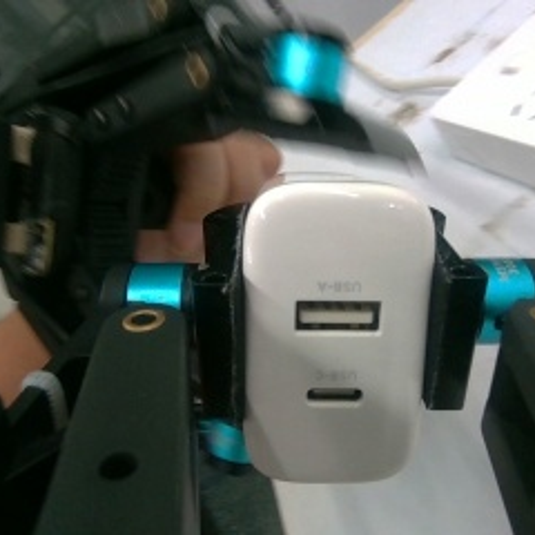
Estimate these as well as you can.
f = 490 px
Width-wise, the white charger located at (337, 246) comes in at 0.034 metres.
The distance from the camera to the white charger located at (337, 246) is 0.087 metres.
